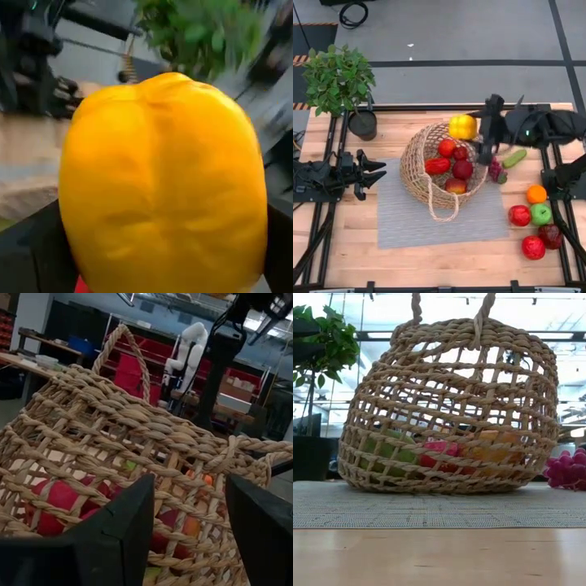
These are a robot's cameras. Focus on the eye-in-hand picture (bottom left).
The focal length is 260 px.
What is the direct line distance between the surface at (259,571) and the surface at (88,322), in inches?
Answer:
184.9 in or so.
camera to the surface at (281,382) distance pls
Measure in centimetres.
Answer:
Roughly 425.8 cm from the viewpoint.
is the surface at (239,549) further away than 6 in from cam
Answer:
No.
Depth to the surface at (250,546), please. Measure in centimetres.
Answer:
Around 8.0 cm.
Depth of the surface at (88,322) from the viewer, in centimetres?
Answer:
Estimated at 426.3 cm.
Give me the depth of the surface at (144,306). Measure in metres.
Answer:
I'd say 4.360 m.
